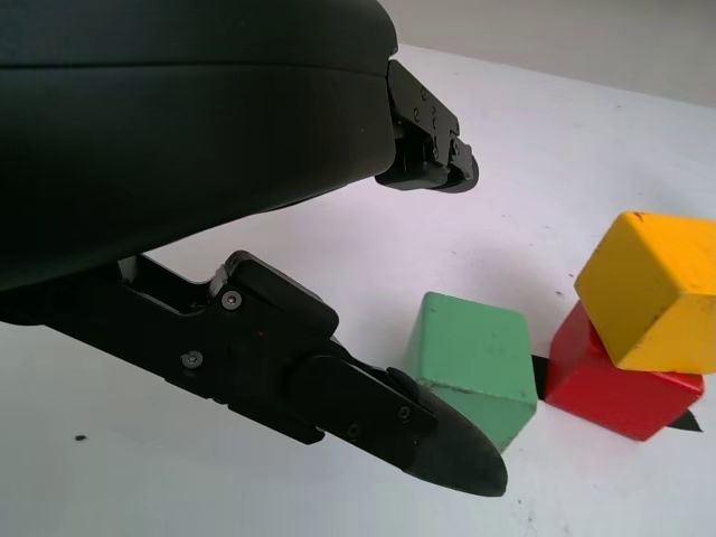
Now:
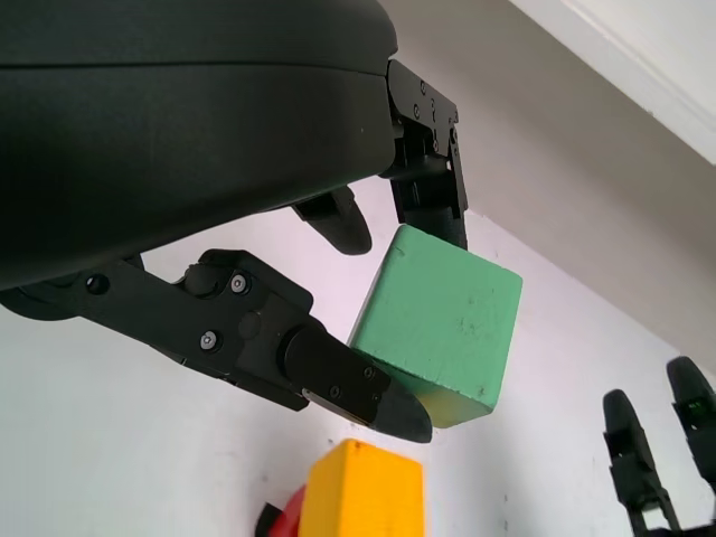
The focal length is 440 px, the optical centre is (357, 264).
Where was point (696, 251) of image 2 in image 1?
out of view
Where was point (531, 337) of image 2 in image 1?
[709, 156]
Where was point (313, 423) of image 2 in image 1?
[529, 279]
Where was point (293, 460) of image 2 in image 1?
[528, 313]
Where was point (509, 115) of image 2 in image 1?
out of view
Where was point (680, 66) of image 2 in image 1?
out of view
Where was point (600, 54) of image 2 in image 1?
out of view
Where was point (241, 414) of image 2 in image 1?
[457, 286]
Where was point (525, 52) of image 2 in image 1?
out of view
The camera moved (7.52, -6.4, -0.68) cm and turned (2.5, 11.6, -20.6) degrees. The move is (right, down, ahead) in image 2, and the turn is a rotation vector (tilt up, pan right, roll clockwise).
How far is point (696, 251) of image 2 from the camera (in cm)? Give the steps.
Match in image 1: out of view, so can't triangulate
Depth by eye ≈ 64.8 cm
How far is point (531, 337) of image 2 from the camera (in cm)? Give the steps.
Match in image 1: (709, 156)
Lens distortion: small
Without the rotation = (709, 156) rotated by (-2.5, -11.6, 20.6) degrees = (592, 287)
Shift in x = 592 - 531 = 61 px
Pixels from centre = 592 - 357 = 235 px
Depth = (focal length × move right - pixels from centre × move ahead) / shift = (440 × 7.52 - 235 × (-0.68)) / 61 = (3308.8 - (-159.8)) / 61 = 3468.6 / 61 = 56.9 cm
